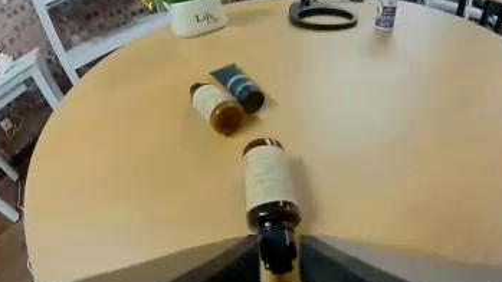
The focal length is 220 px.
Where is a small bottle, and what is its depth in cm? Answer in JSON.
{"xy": [274, 213], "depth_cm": 11.6}
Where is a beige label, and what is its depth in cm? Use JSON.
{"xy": [266, 177], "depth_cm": 12.7}
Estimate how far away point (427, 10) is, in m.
0.543
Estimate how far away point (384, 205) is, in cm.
13.2
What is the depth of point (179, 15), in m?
0.423
